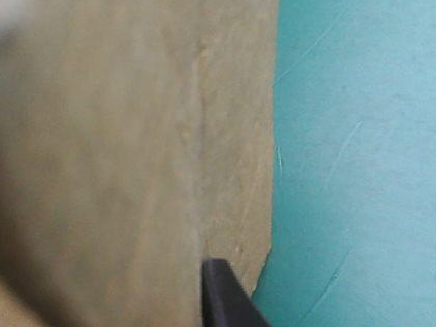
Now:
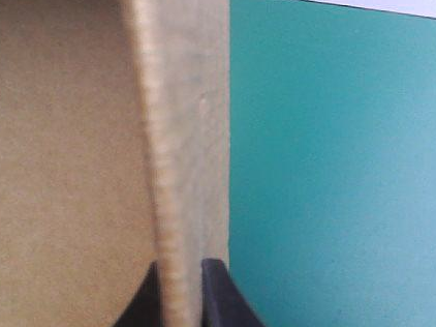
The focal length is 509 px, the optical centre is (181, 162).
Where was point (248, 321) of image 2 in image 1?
on the gripper
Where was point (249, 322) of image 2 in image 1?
on the gripper
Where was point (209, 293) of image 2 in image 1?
on the gripper
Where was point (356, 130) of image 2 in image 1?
out of view
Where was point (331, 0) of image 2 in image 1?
out of view
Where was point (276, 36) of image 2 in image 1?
out of view
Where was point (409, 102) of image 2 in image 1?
out of view
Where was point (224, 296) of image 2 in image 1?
on the gripper
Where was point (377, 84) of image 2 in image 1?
out of view
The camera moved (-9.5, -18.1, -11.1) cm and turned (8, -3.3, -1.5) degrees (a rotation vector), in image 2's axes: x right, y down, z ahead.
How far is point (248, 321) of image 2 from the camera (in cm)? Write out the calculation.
Match in image 1: it moves with the camera, so can't triangulate
Estimated depth ≈ 9.0 cm
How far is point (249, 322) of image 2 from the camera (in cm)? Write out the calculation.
Match in image 1: it moves with the camera, so can't triangulate
Estimated depth ≈ 9.0 cm
